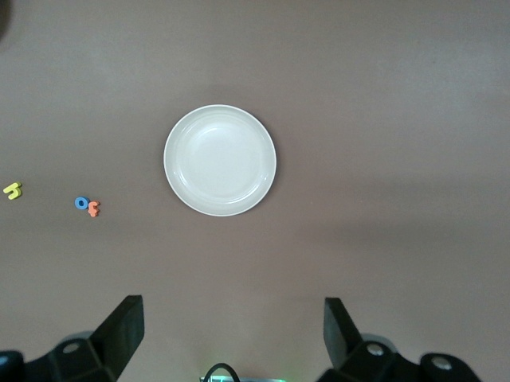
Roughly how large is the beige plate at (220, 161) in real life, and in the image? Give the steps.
True size: about 20.1 cm
Edges: (163, 161), (276, 161)
Apparent size = 276 - 163 = 113 px
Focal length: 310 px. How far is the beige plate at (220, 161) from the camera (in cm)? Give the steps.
Distance = focal length * true size / apparent size = 310 * 20.1 / 113 = 55.1 cm
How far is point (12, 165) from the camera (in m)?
0.58
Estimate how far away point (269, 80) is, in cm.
53.1
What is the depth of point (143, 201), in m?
0.59
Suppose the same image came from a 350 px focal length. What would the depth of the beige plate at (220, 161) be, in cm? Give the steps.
Distance = focal length * true size / apparent size = 350 * 20.1 / 113 = 62.3 cm
